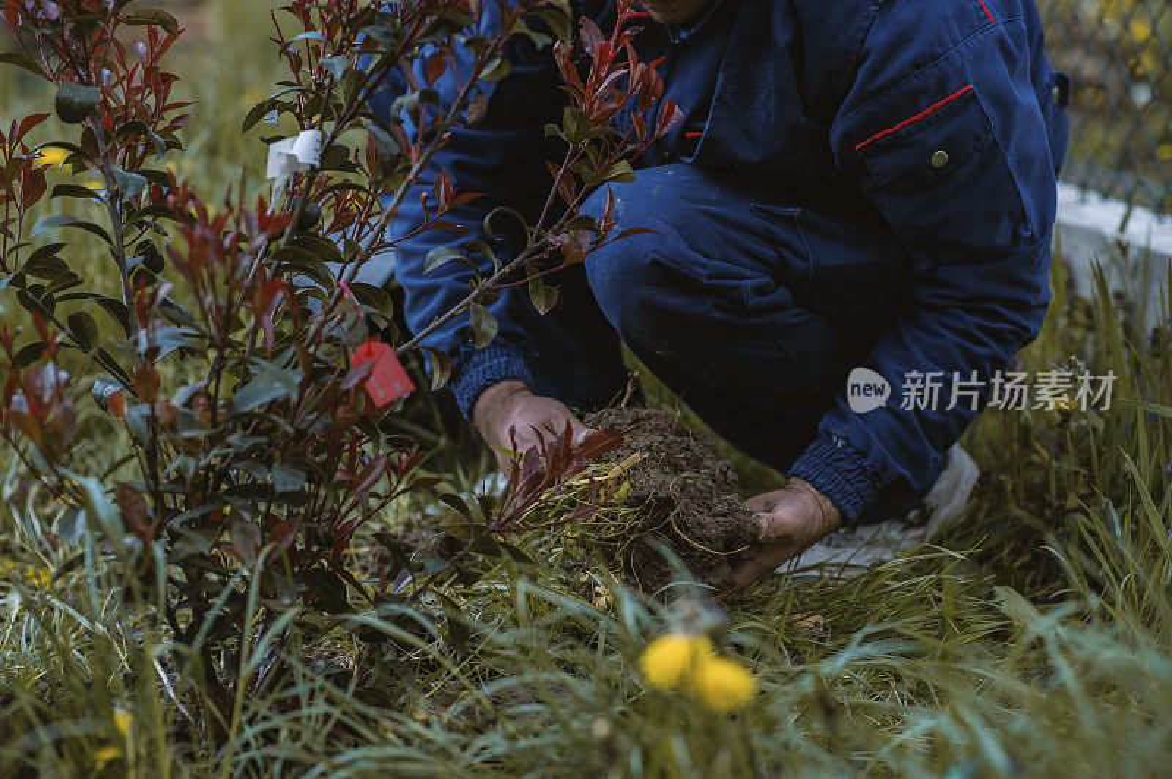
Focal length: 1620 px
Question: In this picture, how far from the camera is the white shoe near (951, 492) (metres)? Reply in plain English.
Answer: The distance from the camera to the white shoe near (951, 492) is 1.85 metres.

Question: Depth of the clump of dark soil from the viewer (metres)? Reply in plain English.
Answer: Looking through the camera, the clump of dark soil is about 1.50 metres away.

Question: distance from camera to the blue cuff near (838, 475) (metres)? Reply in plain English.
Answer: Judging by eye, the blue cuff near (838, 475) is 1.63 metres from the camera.

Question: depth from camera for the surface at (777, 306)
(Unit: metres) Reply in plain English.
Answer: From where the picture was taken, the surface at (777, 306) is about 1.70 metres away.

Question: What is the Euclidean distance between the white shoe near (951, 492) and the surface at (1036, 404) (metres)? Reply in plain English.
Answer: The distance separating the white shoe near (951, 492) and the surface at (1036, 404) is roughly 0.17 metres.

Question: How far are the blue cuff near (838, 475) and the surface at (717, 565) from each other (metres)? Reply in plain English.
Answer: The segment joining the blue cuff near (838, 475) and the surface at (717, 565) has a length of 0.19 metres.

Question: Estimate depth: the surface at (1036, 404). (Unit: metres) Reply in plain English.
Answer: The estimated depth of the surface at (1036, 404) from the camera is 1.92 metres.

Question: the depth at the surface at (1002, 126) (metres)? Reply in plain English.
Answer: From the lens, the surface at (1002, 126) is about 1.54 metres away.

